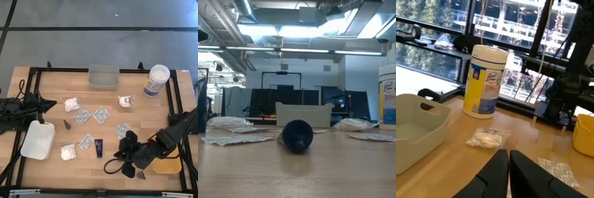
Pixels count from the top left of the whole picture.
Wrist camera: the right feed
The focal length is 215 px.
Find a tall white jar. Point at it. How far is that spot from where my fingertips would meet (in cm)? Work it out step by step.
Where the fingertips would meet: pixel (507, 158), depth ≈ 11.0 cm
Tall white jar: pixel (484, 80), depth ≈ 62.4 cm
Ahead = object depth - fingertip depth = 62.4 - 11.0 = 51.4 cm
Right of the fingertips ≈ -1.9 cm
Down from the fingertips ≈ -13.8 cm
Total distance = √(ahead² + right² + down²) = √(51.4² + (-1.9)² + (-13.8)²) = 53.3 cm
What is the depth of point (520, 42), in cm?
318.7
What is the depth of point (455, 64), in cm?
343.5
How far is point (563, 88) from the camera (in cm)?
69.0
